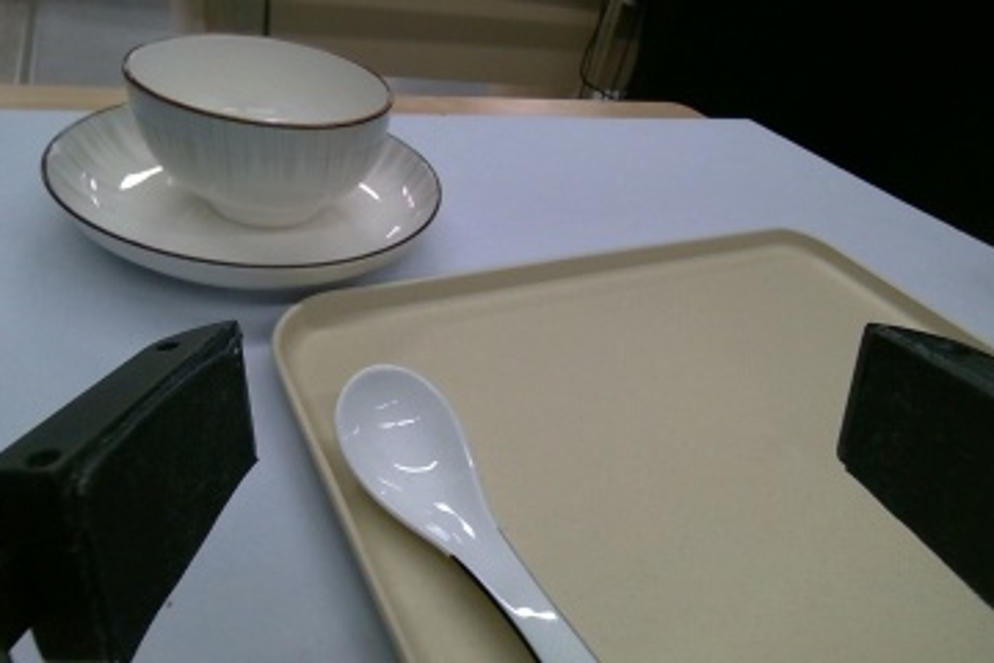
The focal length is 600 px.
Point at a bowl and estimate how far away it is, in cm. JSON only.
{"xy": [258, 95], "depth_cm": 31.6}
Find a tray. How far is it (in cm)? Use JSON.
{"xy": [639, 368], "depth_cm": 27.8}
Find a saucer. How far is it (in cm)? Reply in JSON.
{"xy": [153, 222], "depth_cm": 28.0}
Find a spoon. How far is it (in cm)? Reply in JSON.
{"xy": [398, 435], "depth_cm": 20.5}
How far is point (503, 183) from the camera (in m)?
0.41
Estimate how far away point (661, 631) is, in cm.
18.1
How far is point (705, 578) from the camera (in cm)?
19.9
